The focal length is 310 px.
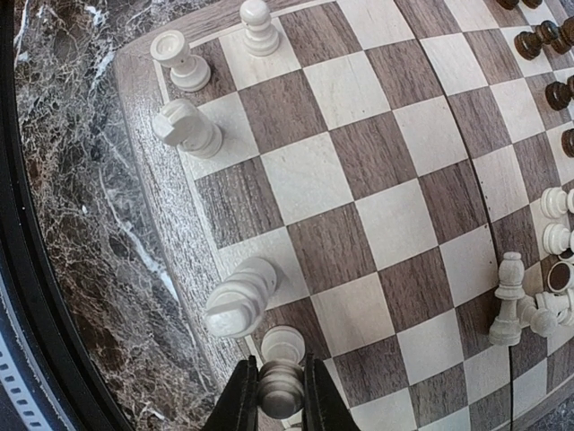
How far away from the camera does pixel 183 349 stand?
0.15m

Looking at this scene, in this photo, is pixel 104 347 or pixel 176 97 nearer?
pixel 176 97

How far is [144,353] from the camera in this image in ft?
0.50

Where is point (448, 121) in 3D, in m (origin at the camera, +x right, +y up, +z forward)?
(0.076, 0.042, 0.119)

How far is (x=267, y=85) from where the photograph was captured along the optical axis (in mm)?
123

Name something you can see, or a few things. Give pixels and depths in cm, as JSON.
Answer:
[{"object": "board", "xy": [359, 153], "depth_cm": 12.1}, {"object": "cream pawn", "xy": [283, 343], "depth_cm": 11.9}, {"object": "knight", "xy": [186, 126], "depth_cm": 9.3}, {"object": "rook", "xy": [182, 61], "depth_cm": 10.1}]

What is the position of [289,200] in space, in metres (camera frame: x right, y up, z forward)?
(0.004, 0.006, 0.123)

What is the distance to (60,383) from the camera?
0.16 meters

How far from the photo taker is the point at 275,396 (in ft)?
0.23

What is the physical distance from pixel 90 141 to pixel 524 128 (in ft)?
0.78

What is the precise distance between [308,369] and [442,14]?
0.17 metres

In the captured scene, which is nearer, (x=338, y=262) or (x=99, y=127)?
(x=338, y=262)

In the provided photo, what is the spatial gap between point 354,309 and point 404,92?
96 mm

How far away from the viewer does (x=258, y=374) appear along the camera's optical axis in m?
0.08

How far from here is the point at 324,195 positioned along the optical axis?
4.82 inches

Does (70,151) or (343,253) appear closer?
(343,253)

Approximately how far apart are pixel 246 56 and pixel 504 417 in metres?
0.24

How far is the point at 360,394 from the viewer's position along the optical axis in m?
0.12
